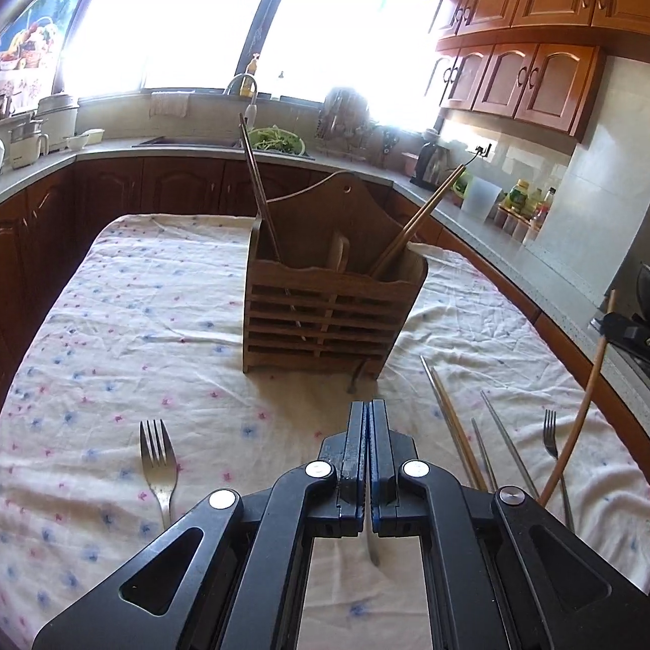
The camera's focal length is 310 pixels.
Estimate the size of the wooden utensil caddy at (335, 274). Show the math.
Real size ≈ 19.0 cm
Edges: (332, 372), (340, 172)
Apparent size = √((340 - 332)² + (372 - 172)²) = 200 px
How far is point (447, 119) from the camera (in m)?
1.740
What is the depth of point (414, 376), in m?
0.353
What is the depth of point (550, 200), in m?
1.043
